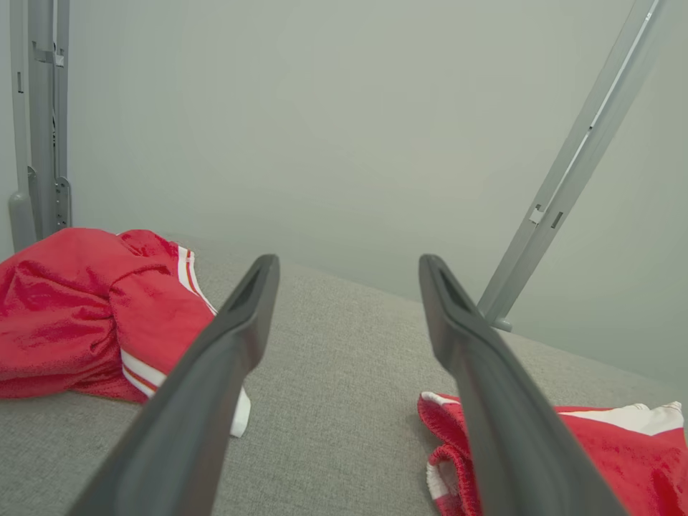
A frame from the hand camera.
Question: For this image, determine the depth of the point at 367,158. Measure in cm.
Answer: 68.3 centimetres, roughly.

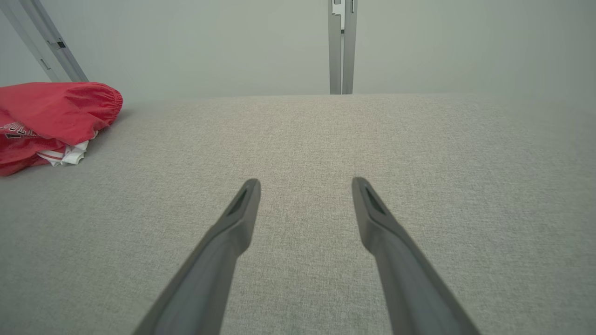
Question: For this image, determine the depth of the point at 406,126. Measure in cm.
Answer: 33.5 centimetres, roughly.

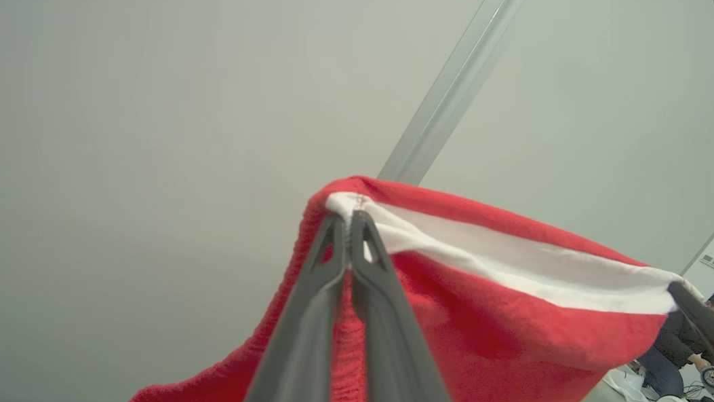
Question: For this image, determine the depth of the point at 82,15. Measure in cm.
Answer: 30.2 centimetres, roughly.

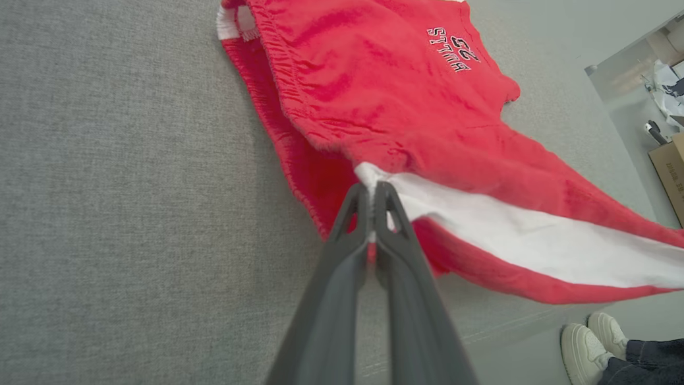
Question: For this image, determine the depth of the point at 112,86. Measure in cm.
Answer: 17.5 centimetres, roughly.

